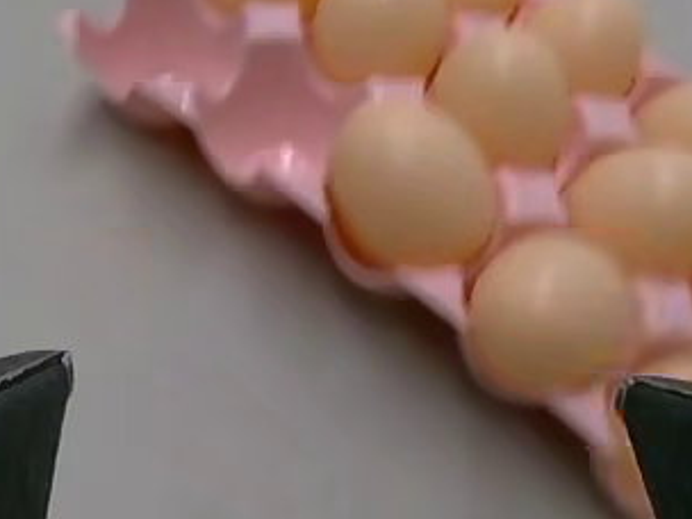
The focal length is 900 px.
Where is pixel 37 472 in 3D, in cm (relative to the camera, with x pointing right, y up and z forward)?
(-3.0, -2.1, 8.5)

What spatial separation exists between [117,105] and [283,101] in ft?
0.177

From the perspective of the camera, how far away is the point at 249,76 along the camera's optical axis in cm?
26.4

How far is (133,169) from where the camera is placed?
0.874 feet

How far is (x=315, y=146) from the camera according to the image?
26.8cm

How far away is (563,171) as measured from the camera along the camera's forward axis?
0.875 feet

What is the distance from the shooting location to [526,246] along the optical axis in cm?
22.5

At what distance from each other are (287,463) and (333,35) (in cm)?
12.5

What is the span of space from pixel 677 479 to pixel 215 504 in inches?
5.42

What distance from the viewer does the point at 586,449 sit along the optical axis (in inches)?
9.79

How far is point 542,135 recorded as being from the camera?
0.848ft

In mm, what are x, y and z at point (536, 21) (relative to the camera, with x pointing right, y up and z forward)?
(59, 74, 294)

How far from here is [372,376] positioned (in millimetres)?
245

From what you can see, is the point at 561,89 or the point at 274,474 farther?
the point at 561,89

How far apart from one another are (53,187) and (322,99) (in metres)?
0.082

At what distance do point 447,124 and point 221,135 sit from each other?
0.211 ft

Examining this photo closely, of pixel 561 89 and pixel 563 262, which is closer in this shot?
pixel 563 262

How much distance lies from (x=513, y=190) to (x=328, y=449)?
3.37 inches

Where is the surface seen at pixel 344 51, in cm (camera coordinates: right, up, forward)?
(-0.1, 6.0, 26.7)

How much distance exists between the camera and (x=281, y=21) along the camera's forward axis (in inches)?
10.61
